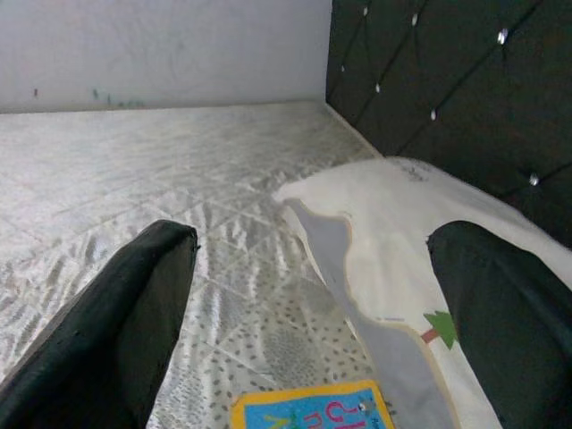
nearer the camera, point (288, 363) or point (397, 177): Point (288, 363)
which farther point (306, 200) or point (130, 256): Point (306, 200)
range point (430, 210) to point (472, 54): 362 mm
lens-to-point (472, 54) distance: 664 mm
